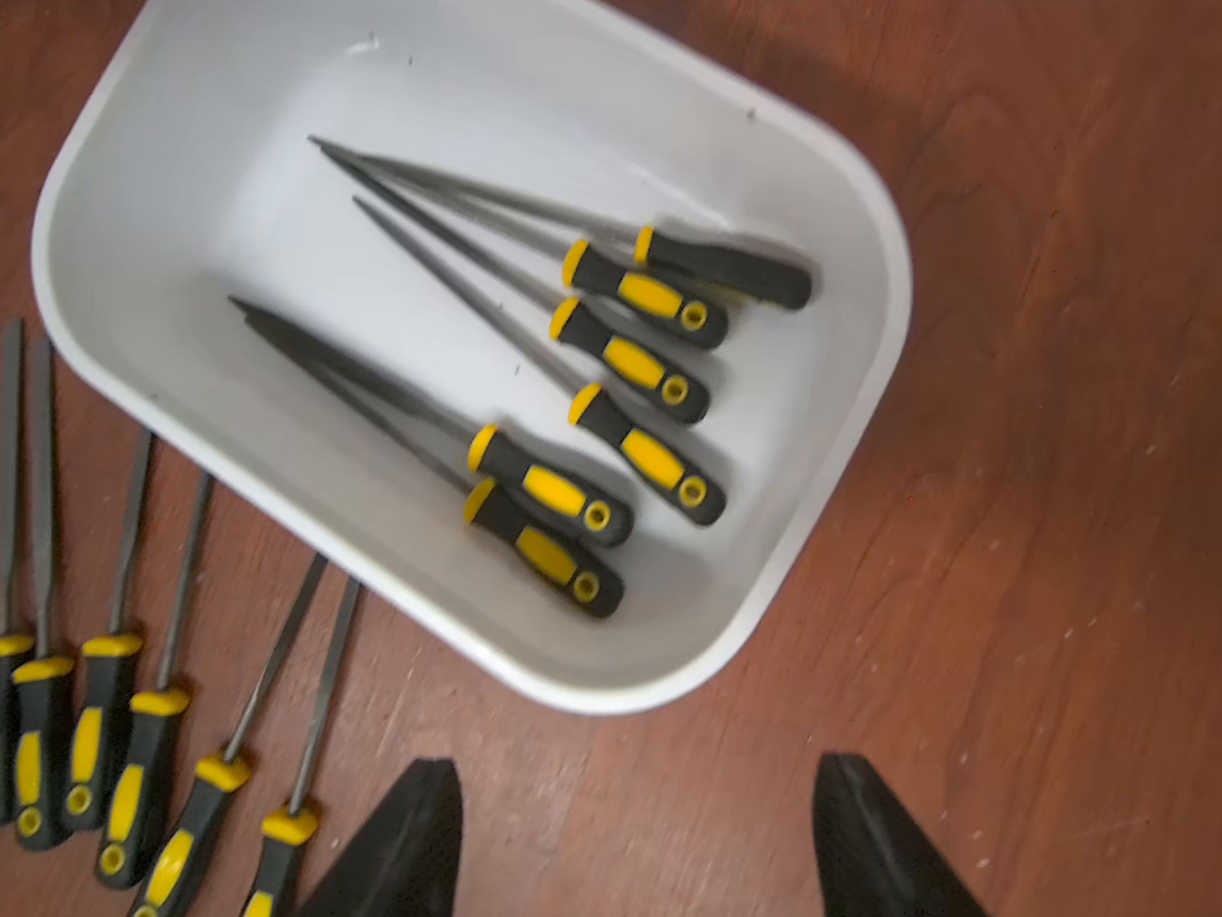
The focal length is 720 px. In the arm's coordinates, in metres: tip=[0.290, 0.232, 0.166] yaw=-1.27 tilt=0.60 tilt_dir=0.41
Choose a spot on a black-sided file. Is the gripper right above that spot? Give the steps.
Black-sided file: at (721, 270)
Going straight down, the gripper lands at: (679, 657)
Error right in the image ~ 0.013 m
Error up in the image ~ 0.108 m
Image right, in the arm's axes = (cos(yaw), sin(yaw)) = (cos(-1.27), sin(-1.27)) = (0.296, -0.955)
Image up, in the arm's axes = (-sin(yaw), cos(yaw)) = (0.955, 0.296)
Move = error right * image right + error up * image up = 0.013 * (0.296, -0.955) + 0.108 * (0.955, 0.296) = (0.107, 0.020) m
Target = tip + move = (0.290, 0.232) + (0.107, 0.020) = (0.397, 0.252) m
Length of the move = sqrt(0.107**2 + 0.020**2) = 0.109 m
Lined up (within 0.02 m)? 0.109 >= 0.02, so no
